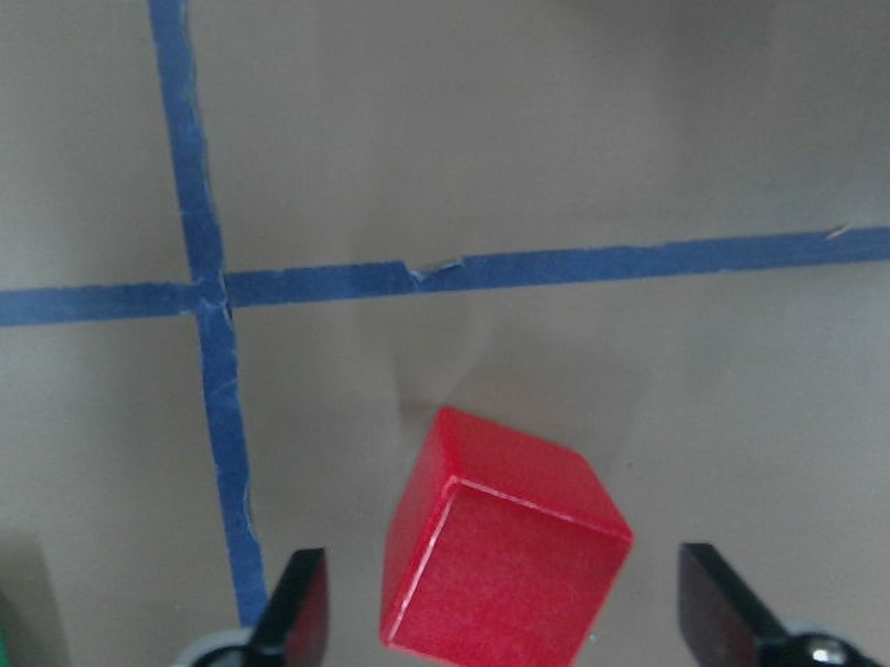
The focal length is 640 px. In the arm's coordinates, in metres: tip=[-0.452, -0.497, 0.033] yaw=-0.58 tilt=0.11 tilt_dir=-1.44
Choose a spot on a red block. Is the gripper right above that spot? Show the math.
Red block: pixel (508, 541)
Spot straight below the gripper: (498, 567)
Offset right in the image: about 0.002 m
Offset up in the image: about 0.008 m
Image right, in the arm's axes = (cos(yaw), sin(yaw)) = (cos(-0.58), sin(-0.58)) = (0.836, -0.548)
Image up, in the arm's axes = (-sin(yaw), cos(yaw)) = (0.548, 0.836)
Move = offset right * image right + offset up * image up = 0.002 * (0.836, -0.548) + 0.008 * (0.548, 0.836) = (0.006, 0.006) m
Target = tip + move = (-0.452, -0.497) + (0.006, 0.006) = (-0.446, -0.491) m
Length of the move = sqrt(0.006^2 + 0.006^2) = 0.008 m
Lined up (within 0.02 m)? 0.008 < 0.02, so yes
